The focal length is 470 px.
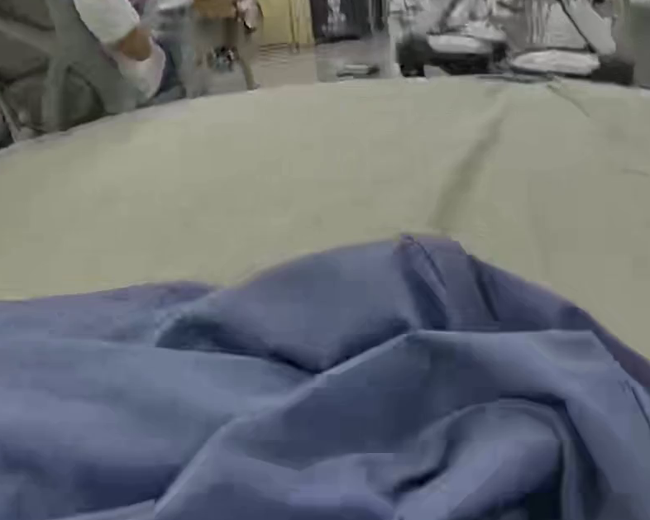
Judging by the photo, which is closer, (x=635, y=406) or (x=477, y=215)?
(x=635, y=406)

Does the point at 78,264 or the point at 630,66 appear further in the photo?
the point at 630,66

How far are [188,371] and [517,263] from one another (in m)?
0.17

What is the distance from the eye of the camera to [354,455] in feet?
0.40

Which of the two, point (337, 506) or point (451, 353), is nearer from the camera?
point (337, 506)

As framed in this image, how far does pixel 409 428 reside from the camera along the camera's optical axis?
0.406 ft

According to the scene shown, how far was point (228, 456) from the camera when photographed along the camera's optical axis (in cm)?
11.8

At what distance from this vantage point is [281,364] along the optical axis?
6.17 inches

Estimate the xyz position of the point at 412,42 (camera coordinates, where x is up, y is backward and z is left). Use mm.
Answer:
(1630, -3260, -577)

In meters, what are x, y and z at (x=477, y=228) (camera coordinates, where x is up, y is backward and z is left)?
(0.021, -0.275, -0.091)

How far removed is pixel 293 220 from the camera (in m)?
0.32

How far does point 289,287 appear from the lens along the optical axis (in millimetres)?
177

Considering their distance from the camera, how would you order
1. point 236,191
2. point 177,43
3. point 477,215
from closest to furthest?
point 477,215, point 236,191, point 177,43

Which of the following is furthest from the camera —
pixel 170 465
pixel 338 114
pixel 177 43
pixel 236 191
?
pixel 177 43

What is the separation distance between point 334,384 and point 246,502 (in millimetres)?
41

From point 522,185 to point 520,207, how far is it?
0.133 feet

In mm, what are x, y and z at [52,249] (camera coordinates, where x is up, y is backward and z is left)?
(16, -356, 227)

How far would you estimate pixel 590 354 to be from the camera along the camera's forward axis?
122mm

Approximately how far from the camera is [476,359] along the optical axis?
12.7 cm

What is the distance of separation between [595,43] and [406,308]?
2835mm

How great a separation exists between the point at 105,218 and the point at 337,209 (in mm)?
213

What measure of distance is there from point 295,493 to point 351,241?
0.18m

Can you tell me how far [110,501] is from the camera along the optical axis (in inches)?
4.91
